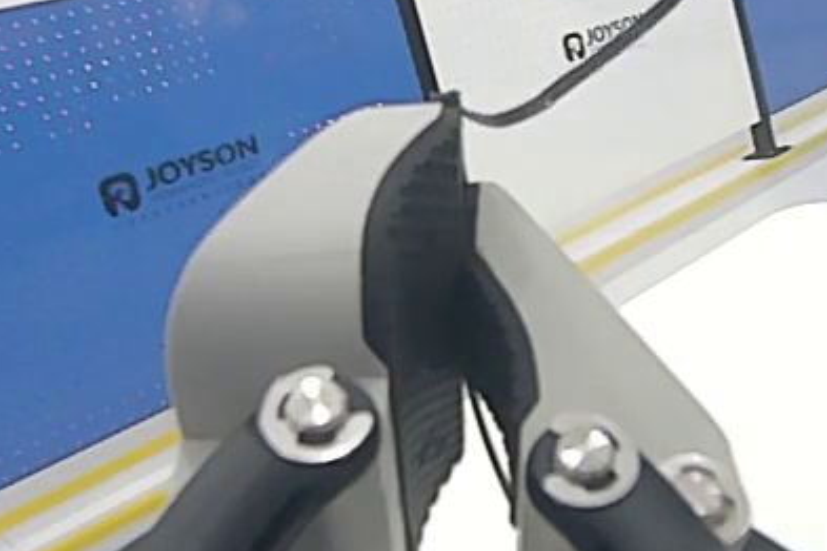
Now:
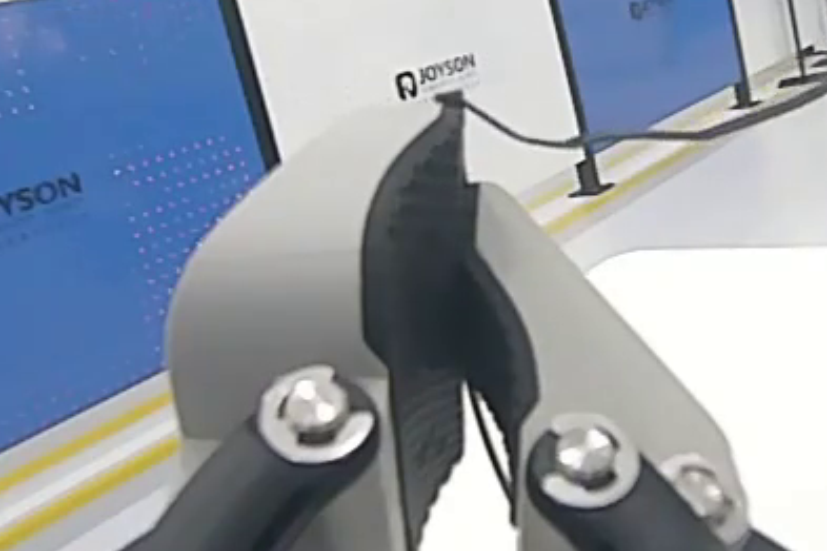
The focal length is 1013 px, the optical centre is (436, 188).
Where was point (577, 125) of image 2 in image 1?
[752, 85]
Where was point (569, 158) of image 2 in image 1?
[743, 120]
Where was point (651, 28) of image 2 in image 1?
out of view
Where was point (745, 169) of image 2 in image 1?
out of view
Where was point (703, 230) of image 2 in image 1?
out of view
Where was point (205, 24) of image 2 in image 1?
out of view
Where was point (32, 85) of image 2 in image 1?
[211, 52]
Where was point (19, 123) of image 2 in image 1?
[199, 88]
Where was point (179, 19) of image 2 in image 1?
out of view
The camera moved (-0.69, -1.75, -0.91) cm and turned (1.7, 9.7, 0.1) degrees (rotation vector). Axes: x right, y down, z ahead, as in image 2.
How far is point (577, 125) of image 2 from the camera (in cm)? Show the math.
In image 1: (752, 85)
Lens distortion: small
Without the rotation = (752, 85) rotated by (-1.7, -9.7, -0.1) degrees = (571, 118)
Parallax in y = 118 − 125 = -7 px, too small to triangulate
Depth ≈ 385.2 cm
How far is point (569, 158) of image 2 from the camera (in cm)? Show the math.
In image 1: (743, 120)
Lens distortion: small
Without the rotation = (743, 120) rotated by (-1.7, -9.7, -0.1) degrees = (563, 152)
Parallax in x = 563 − 569 = -6 px, too small to triangulate
Depth ≈ 381.2 cm
